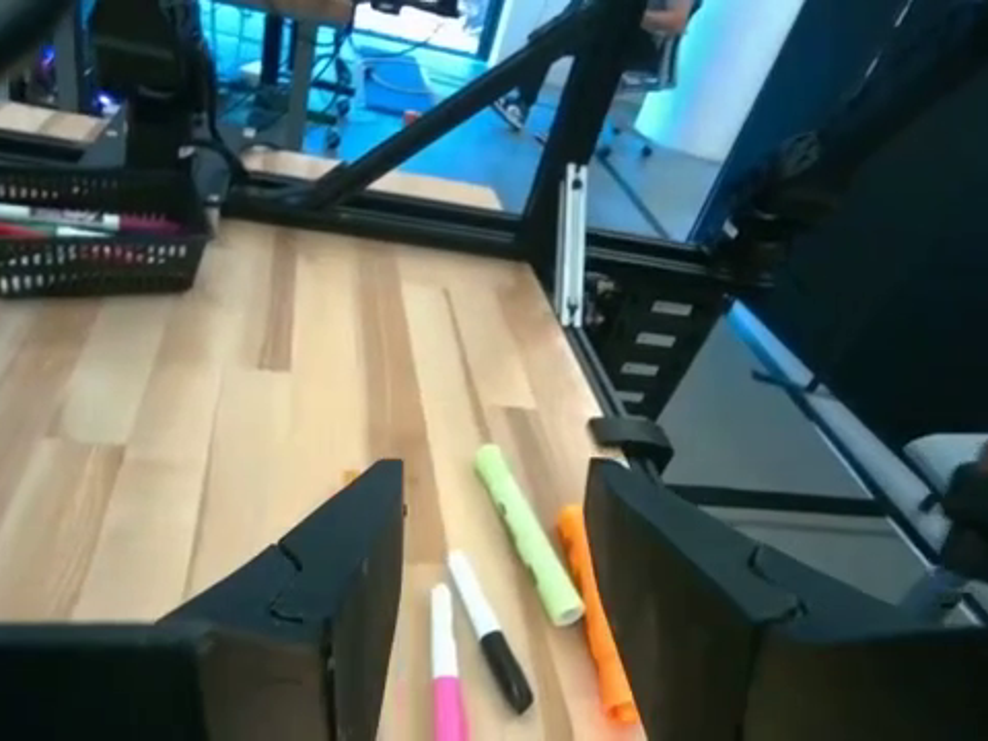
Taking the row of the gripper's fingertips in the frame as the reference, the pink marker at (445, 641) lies below it.
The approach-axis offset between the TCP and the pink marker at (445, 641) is 15 cm.
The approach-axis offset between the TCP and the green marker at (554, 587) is 19 cm.
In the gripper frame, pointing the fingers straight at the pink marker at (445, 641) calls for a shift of 1 cm to the left and 17 cm down.
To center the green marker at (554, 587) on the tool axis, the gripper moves 5 cm to the right and 16 cm down.
